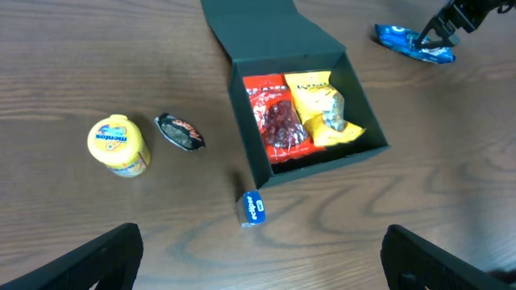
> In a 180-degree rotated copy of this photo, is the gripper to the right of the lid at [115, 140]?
no
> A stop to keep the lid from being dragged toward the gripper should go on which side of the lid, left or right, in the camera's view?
right
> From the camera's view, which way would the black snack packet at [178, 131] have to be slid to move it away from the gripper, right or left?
left
